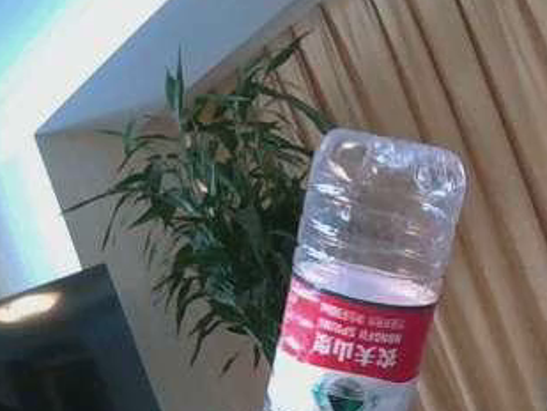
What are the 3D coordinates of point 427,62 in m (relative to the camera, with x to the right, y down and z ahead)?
(0.578, -0.531, 2.590)

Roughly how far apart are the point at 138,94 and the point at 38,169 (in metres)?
0.500

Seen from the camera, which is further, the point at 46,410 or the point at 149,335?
the point at 149,335

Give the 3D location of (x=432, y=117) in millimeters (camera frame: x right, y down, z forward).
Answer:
(602, -329, 2594)

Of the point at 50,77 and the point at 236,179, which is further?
the point at 50,77

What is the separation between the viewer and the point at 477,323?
8.377 feet

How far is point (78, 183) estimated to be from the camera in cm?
301.1

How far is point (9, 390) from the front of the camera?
95.89 inches

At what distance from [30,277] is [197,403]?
897 mm

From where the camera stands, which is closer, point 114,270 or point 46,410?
point 46,410

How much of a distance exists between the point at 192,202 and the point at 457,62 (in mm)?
1076

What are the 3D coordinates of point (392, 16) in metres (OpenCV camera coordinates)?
(0.457, -0.716, 2.673)

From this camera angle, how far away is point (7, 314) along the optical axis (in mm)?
2518

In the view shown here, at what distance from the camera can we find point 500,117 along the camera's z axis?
241.8 cm

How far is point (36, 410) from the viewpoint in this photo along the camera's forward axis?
95.67 inches

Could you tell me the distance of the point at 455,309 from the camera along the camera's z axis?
8.520ft

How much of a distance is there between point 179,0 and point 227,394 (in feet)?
5.416

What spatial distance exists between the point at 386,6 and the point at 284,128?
631 mm

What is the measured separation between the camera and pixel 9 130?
9.971 ft

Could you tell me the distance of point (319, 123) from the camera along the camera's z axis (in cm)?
240.8

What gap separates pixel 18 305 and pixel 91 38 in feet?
3.182
